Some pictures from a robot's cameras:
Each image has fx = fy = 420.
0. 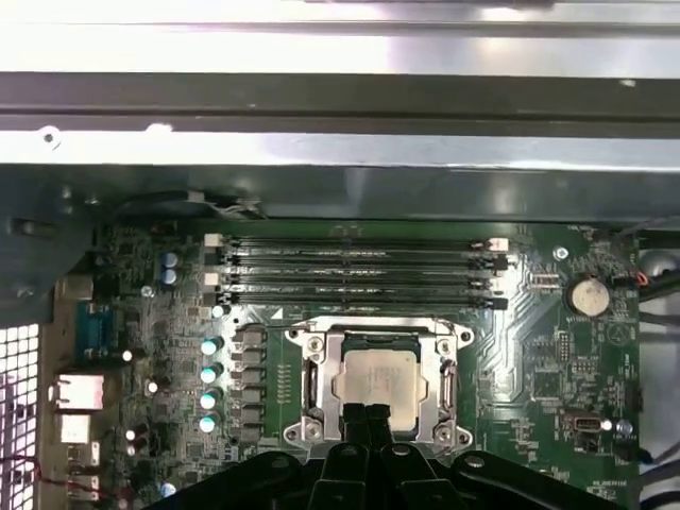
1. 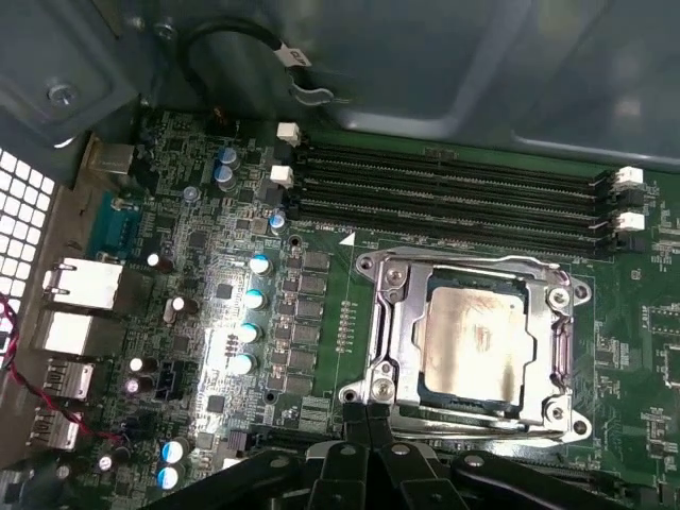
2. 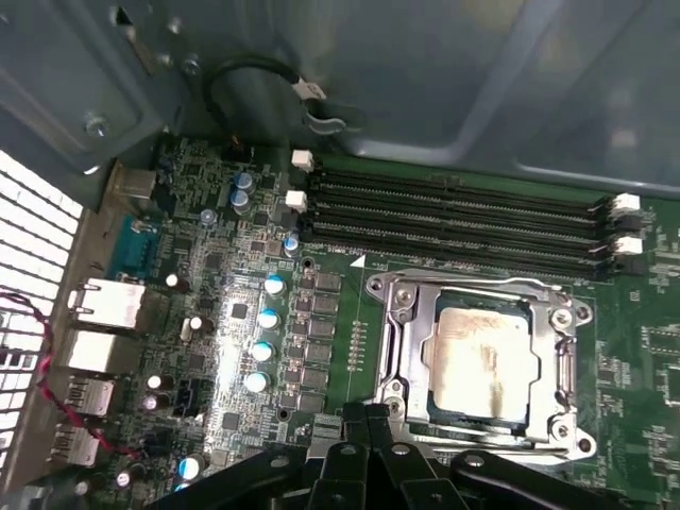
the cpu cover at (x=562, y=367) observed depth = 0.177 m.
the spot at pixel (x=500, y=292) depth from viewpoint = 0.189 m.
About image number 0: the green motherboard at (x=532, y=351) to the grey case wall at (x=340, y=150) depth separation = 0.145 m.
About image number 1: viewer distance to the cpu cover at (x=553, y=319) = 0.175 m.
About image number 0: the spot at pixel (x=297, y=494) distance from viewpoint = 0.102 m.
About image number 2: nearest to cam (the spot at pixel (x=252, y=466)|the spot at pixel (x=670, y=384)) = The spot at pixel (x=252, y=466).
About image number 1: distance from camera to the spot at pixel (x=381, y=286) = 0.178 m.
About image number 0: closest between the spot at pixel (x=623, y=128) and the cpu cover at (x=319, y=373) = The spot at pixel (x=623, y=128).
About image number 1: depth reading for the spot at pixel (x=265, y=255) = 0.183 m.
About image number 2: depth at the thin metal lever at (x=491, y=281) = 0.190 m.
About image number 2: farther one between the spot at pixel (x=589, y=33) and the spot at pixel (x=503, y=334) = The spot at pixel (x=503, y=334).
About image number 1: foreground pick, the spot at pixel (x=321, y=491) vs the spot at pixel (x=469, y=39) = The spot at pixel (x=321, y=491).
